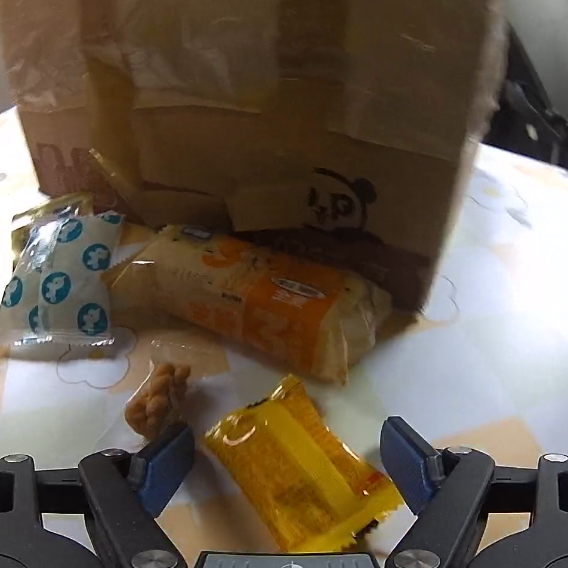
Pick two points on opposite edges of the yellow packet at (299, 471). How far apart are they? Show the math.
Physical span: about 3.7 cm
Edge pixels: (254, 509), (339, 438)
Apparent span = sqrt((339 - 254)^2 + (509 - 438)^2) = 111 px
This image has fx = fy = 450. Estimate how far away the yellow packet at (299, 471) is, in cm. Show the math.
Distance from the camera = focal length * physical span / apparent span = 450 * 3.7 / 111 = 15.0 cm
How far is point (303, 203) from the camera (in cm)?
18.9
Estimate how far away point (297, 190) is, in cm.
18.6
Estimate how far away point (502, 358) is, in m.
0.19
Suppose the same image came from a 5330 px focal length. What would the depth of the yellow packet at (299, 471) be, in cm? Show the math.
Distance from the camera = focal length * physical span / apparent span = 5330 * 3.7 / 111 = 177.7 cm
